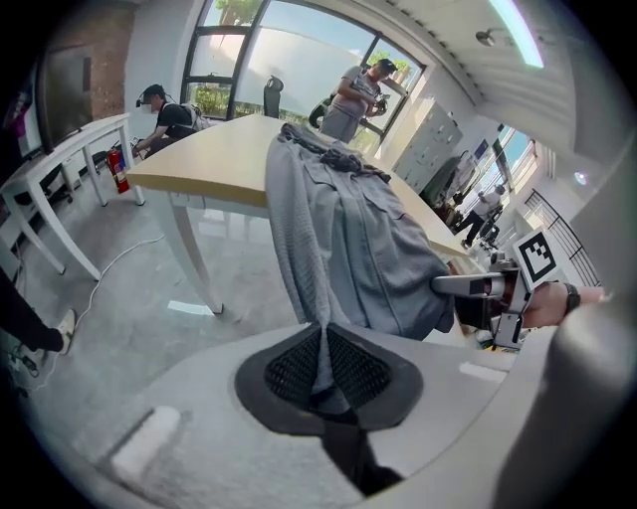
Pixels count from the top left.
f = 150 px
### If I'm looking through this camera, how far away is the spot at pixel (x=258, y=297)? Round it. Say it as you would aloud.
thirty-one inches

### The spot at pixel (x=264, y=144) is how far from the spot at pixel (x=386, y=134)? Round it. Say it as you would aloud.
one hundred eleven inches

### Given the spot at pixel (x=458, y=288) and the spot at pixel (x=343, y=177), return the one farther from the camera.
the spot at pixel (x=343, y=177)

### Which one is more in the foreground, the spot at pixel (x=386, y=134) or the spot at pixel (x=264, y=144)?
the spot at pixel (x=264, y=144)

### Less than 20 inches between the lens and the spot at pixel (x=247, y=163)? (Y/N)
Y

### Less than 4 inches between the lens and the spot at pixel (x=184, y=197)? (Y/N)
N

### How distant is the spot at pixel (x=458, y=288) from the spot at pixel (x=343, y=177)? Round it. Say it as you would aloud.
thirteen inches

